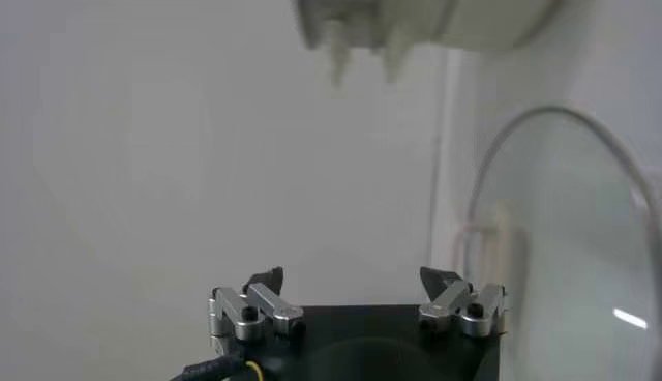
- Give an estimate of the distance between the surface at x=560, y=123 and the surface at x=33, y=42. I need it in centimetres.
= 91.2
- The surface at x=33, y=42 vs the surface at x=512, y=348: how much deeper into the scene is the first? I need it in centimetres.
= 36.4
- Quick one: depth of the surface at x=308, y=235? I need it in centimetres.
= 67.7
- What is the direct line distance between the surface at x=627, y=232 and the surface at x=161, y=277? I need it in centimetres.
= 75.6
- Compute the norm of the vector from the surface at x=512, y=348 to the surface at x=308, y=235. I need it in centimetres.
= 43.1
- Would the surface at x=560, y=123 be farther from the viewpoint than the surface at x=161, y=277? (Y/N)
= N
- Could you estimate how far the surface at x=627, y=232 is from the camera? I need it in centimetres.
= 20.0
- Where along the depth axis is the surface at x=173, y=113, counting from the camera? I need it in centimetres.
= 66.8
